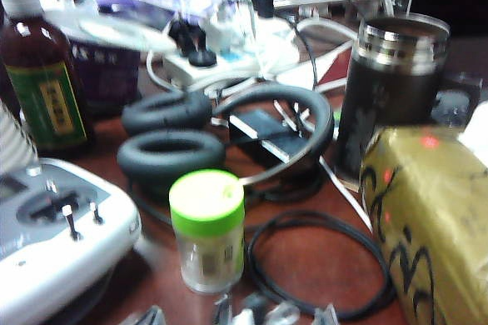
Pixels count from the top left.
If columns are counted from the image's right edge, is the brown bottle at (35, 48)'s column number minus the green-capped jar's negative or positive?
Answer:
positive
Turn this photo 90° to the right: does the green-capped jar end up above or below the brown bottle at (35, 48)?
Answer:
below
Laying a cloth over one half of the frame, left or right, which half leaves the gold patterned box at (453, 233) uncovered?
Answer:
left
